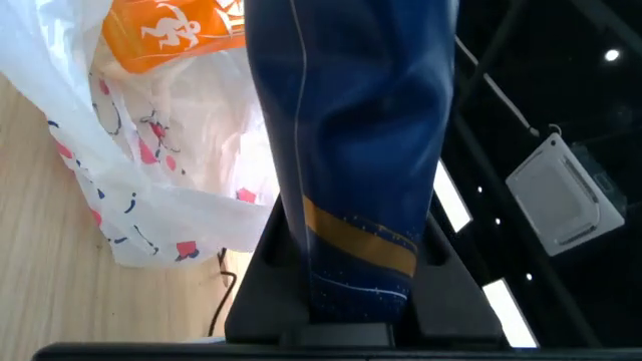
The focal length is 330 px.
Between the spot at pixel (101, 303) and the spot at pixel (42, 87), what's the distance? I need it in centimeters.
Straight line: 12.5cm.

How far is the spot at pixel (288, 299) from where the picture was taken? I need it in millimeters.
Its depth is about 71mm.

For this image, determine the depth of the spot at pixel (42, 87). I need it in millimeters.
Around 102mm.

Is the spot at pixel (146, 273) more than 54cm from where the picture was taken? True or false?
false

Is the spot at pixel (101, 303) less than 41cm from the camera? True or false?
true

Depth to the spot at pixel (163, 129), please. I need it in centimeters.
It's roughly 32.5cm from the lens.

